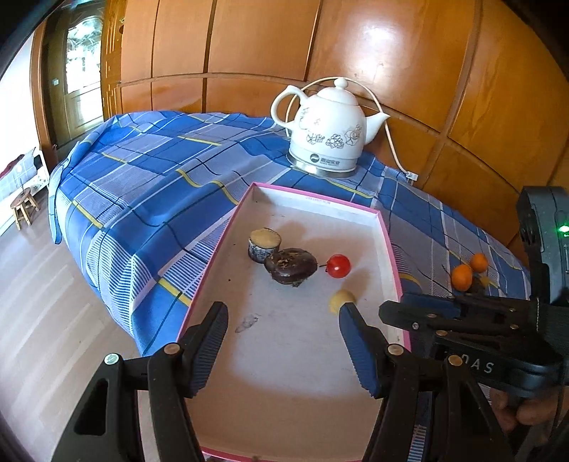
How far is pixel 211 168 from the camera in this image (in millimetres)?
357

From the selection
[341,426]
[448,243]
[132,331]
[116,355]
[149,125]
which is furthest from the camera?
[149,125]

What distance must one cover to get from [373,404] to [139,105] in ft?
4.437

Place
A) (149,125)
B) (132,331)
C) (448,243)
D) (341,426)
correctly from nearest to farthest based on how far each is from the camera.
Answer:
(341,426) → (132,331) → (448,243) → (149,125)

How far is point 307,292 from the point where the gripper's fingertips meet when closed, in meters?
0.091

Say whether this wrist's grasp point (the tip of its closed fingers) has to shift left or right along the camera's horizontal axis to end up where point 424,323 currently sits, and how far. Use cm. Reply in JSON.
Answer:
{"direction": "right", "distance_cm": 9.1}

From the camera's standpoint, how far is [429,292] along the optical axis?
24.6 centimetres

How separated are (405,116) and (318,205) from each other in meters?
0.388

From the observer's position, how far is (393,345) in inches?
2.89

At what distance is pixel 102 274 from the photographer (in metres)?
0.208

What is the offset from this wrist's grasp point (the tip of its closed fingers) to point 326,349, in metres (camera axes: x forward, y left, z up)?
(0.048, -0.039, -0.056)

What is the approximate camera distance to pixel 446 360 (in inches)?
2.37

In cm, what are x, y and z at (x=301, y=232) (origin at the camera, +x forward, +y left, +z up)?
(27.9, -2.4, 2.0)

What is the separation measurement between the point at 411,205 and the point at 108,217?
55.1 cm

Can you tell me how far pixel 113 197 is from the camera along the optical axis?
281mm

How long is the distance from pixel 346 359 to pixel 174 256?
0.207 meters

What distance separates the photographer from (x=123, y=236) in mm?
221

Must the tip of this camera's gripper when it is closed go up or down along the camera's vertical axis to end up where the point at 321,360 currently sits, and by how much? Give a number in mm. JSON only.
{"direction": "down", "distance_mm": 63}

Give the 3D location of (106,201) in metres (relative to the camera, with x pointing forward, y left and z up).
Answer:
(0.272, 0.294, 0.077)

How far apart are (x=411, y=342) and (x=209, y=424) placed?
0.661 ft

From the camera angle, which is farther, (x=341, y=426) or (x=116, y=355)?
(x=341, y=426)

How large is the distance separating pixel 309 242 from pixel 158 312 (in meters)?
0.192

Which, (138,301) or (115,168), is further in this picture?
(115,168)

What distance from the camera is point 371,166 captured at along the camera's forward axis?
1.664 ft

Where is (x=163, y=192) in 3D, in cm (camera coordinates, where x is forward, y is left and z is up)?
(28.8, 18.0, 8.3)

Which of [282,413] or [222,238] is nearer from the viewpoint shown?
[282,413]

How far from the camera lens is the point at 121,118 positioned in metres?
0.503
